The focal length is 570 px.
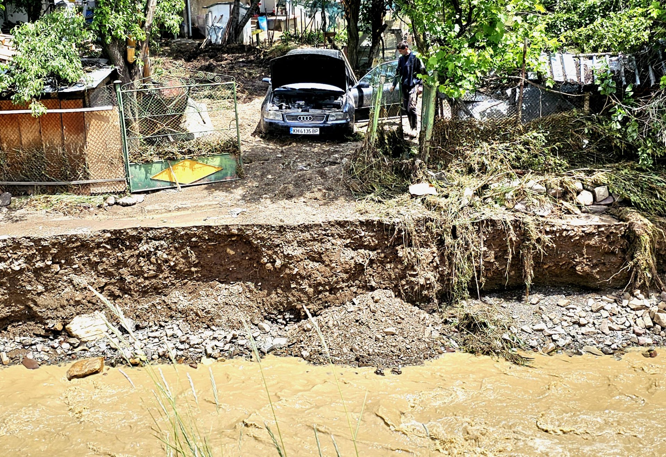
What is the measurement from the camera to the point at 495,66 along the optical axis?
8.05 meters

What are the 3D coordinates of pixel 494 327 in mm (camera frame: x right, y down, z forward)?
(2158, 1314, 7641)

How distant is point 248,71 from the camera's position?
1662 centimetres

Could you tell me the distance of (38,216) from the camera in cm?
828

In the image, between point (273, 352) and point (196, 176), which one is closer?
point (273, 352)

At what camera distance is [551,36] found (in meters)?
9.81

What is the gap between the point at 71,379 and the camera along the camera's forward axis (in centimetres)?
710

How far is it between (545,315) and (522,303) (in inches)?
13.6

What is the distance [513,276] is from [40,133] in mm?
7380

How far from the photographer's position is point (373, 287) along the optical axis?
26.5 feet

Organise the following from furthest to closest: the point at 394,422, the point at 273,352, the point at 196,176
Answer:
1. the point at 196,176
2. the point at 273,352
3. the point at 394,422

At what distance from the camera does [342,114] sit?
1072 cm

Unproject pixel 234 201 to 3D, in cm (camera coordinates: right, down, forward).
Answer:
(-150, -41, 868)

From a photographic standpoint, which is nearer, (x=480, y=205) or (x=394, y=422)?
(x=394, y=422)

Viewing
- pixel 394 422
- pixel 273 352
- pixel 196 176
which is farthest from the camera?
pixel 196 176

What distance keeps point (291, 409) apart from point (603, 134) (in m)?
6.12

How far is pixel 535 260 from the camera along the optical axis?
811cm

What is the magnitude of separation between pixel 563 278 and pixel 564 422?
2644mm

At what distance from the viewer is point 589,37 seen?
31.5ft

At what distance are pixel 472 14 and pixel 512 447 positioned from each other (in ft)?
18.3

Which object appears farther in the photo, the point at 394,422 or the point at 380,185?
the point at 380,185

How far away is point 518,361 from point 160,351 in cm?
464

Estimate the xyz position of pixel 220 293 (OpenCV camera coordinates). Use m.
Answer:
(-1.57, 0.90, 7.97)
